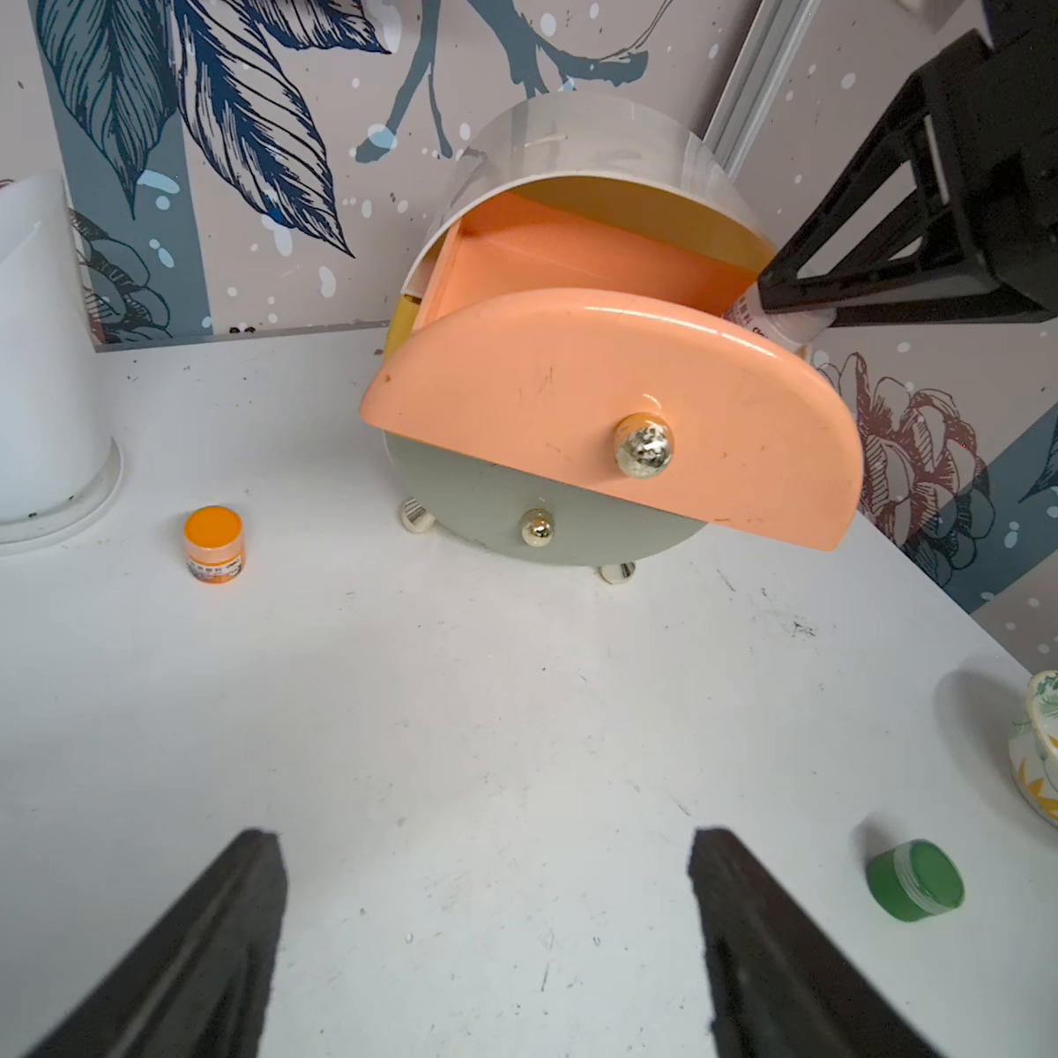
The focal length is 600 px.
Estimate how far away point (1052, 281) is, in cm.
17.2
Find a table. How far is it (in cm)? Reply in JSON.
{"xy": [478, 688], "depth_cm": 37.2}
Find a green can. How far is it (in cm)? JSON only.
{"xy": [914, 881], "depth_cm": 32.7}
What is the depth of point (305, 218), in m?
0.553
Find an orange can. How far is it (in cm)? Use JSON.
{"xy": [213, 540], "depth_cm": 35.2}
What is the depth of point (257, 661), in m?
0.347
